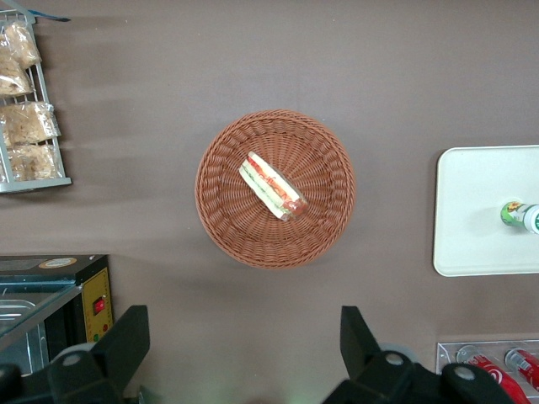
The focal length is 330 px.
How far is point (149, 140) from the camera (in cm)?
60.7
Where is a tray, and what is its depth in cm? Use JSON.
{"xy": [480, 178], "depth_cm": 62.4}
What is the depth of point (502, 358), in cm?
67.9
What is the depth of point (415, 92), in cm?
59.9
